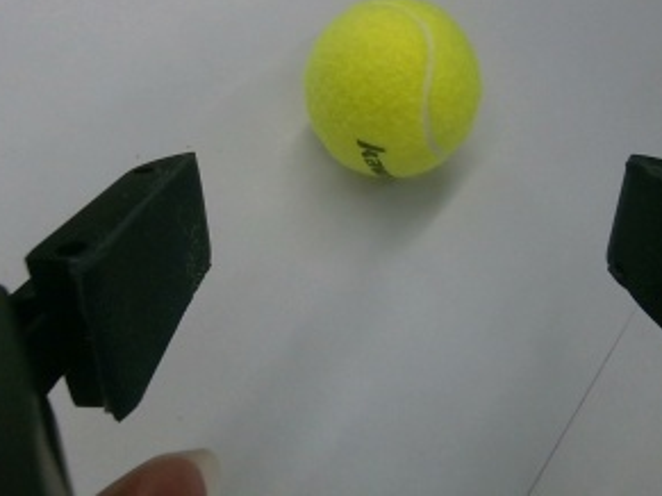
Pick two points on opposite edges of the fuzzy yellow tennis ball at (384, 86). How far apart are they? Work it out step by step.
Actual size ≈ 6.2 cm
Opposite edges: (305, 86), (481, 86)
Apparent size = 481 − 305 = 176 px
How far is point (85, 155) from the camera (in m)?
0.191
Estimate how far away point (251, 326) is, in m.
0.171
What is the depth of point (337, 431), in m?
0.161
